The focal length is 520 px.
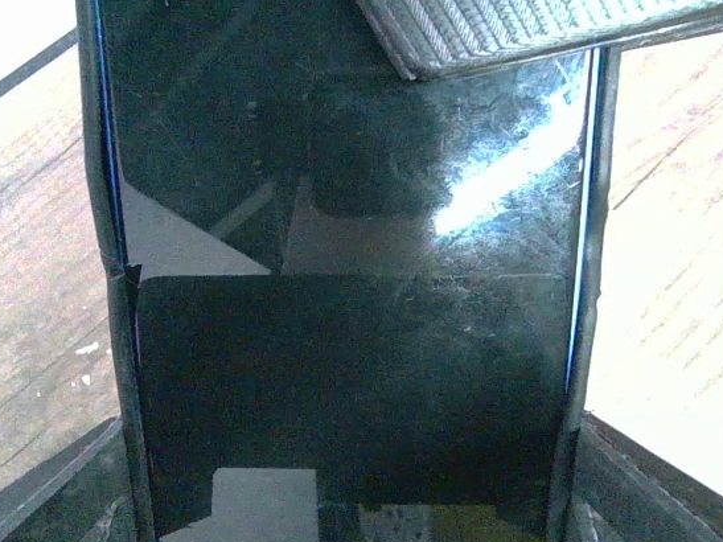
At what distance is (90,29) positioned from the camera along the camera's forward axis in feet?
0.222

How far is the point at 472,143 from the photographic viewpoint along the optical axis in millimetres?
72

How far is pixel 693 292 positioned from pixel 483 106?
0.975 ft

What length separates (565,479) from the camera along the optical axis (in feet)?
0.287

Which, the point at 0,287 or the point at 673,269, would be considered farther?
the point at 0,287

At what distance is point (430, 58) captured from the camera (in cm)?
6.5

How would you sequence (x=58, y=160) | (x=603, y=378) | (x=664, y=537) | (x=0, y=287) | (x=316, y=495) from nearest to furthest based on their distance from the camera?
(x=664, y=537) < (x=316, y=495) < (x=603, y=378) < (x=0, y=287) < (x=58, y=160)

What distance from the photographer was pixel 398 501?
0.277 ft

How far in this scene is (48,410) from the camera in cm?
31.4

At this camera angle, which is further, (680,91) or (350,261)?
(680,91)

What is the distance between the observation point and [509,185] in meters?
0.073

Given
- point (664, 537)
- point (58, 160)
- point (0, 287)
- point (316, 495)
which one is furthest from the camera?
point (58, 160)

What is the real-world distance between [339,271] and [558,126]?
37mm

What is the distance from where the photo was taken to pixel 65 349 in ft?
1.072

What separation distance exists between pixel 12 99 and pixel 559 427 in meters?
0.482

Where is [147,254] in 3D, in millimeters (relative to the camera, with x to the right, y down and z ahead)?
(-32, -2, 75)

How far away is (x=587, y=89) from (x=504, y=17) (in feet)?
0.056

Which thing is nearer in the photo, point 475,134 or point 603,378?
point 475,134

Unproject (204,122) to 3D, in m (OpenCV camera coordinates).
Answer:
(-0.022, -0.021, 0.071)

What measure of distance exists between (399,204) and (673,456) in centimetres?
28.0

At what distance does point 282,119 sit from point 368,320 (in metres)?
0.032

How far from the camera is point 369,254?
2.97 inches

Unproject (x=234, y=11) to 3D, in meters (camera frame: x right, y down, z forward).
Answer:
(-0.017, -0.035, 0.067)
